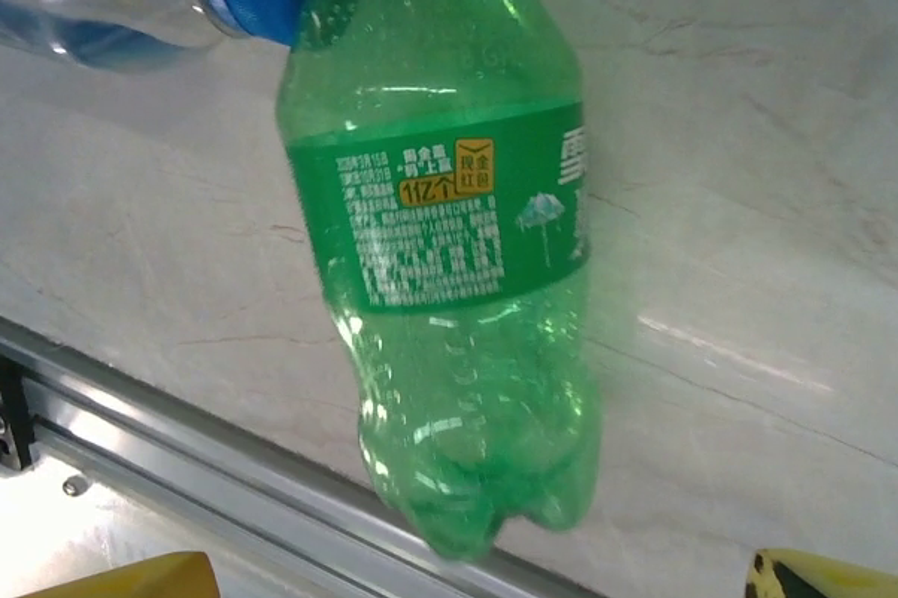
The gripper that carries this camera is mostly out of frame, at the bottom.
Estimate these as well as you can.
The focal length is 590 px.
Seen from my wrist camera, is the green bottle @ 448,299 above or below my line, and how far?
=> Approximately 0.036 m up.
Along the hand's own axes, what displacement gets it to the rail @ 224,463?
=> In the end effector's own frame, reaching the rail @ 224,463 takes a move of 0.110 m to the left, 0.081 m down and 0.141 m forward.
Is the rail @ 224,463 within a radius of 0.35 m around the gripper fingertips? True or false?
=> True
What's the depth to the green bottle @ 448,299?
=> Maybe 0.106 m.
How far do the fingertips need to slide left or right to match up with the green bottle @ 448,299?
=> 0.006 m to the left to line up with the green bottle @ 448,299.
